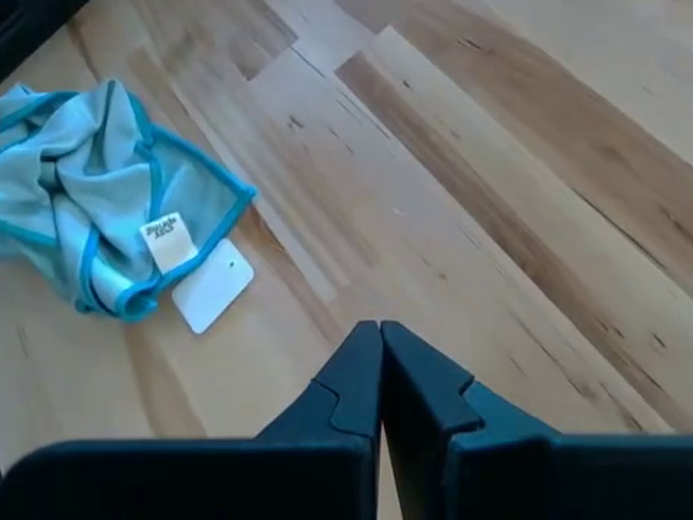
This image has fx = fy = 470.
The camera is separated from the white tag near (165, 240) by 27.5 cm.
The point at (532, 265) appears at a camera distance of 22.4 cm.
Taking depth into account, the white tag near (165, 240) and the white card near (211, 289) are 4.1 cm apart.
The white card near (211, 289) appears at a camera distance of 27.1 cm.
Looking through the camera, the point at (117, 104) is about 30.9 cm away.
For the point at (194, 308) versus the point at (530, 286), the deeper object is the point at (194, 308).
